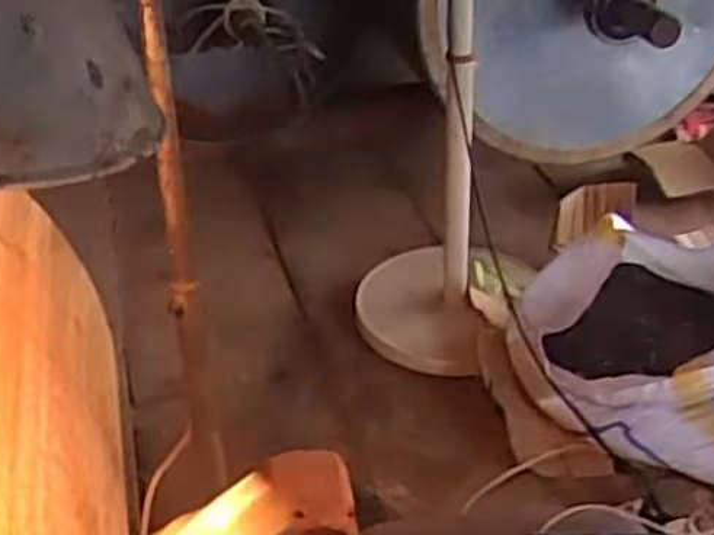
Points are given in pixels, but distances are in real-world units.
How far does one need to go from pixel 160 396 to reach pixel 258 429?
202mm

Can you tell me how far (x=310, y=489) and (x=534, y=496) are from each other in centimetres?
37.7

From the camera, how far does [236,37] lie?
5.310ft

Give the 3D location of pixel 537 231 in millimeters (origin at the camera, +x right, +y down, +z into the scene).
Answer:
(343, -68, 1772)

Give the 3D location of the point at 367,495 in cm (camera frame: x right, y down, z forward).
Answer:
(1.4, 30.1, 123.3)

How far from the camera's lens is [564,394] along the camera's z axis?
48.24 inches

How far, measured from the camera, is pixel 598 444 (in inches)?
48.06

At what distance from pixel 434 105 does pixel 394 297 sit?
69.7 centimetres

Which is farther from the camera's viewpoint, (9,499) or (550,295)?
(550,295)

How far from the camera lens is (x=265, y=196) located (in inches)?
69.05

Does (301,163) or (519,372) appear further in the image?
(301,163)

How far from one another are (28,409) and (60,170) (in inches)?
14.69

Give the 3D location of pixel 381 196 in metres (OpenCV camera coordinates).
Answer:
(0.047, -0.135, 1.787)

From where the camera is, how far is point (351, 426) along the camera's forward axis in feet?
4.39

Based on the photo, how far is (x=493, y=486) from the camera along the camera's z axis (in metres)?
1.21

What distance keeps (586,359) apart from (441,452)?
0.843 ft

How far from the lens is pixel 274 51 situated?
1.68 m

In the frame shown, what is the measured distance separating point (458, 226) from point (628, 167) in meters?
0.49

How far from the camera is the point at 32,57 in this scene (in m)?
0.22

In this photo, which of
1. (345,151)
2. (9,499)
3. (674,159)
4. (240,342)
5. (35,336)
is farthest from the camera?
(345,151)

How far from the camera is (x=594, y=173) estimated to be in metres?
1.76

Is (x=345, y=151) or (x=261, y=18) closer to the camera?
(x=261, y=18)

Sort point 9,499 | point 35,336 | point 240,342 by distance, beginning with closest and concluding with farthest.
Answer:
point 9,499, point 35,336, point 240,342
